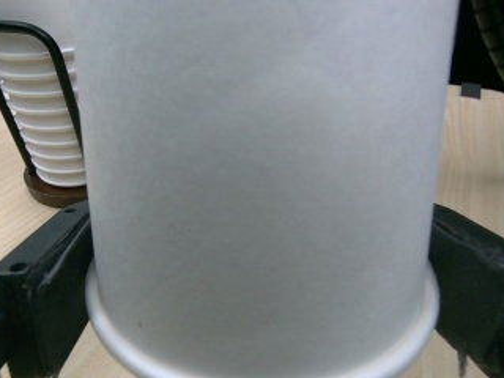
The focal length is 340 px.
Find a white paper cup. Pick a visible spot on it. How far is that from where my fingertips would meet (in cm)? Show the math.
Where the fingertips would meet: at (250, 212), depth: about 11.4 cm
White paper cup: at (262, 106), depth: about 4.6 cm
Ahead = object depth - fingertip depth = 4.6 - 11.4 = -6.8 cm
Right of the fingertips: about -0.4 cm
Down from the fingertips: about -1.9 cm
Total distance = sqrt(ahead^2 + right^2 + down^2) = sqrt((-6.8)^2 + (-0.4)^2 + (-1.9)^2) = 7.1 cm
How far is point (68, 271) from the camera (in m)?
0.073
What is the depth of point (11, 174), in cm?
30.4
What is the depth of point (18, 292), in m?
0.063
